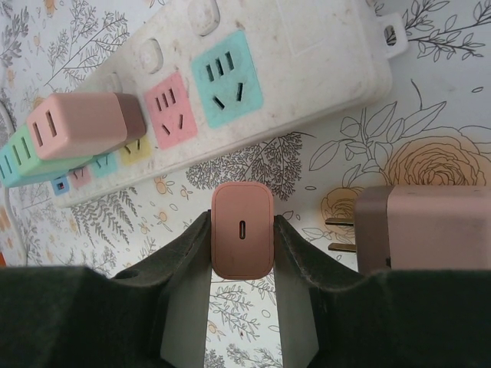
Which way should the wrist shift in the image, right or left, to go from hovering above the long off-white power strip at (x=225, y=74) to hovering above the teal plug at (x=28, y=161)?
Answer:
left
Which horizontal direction in the image must a gripper holding the long off-white power strip at (x=225, y=74) go to deliver it to the teal plug at (x=28, y=161), right or left?
Answer:
left
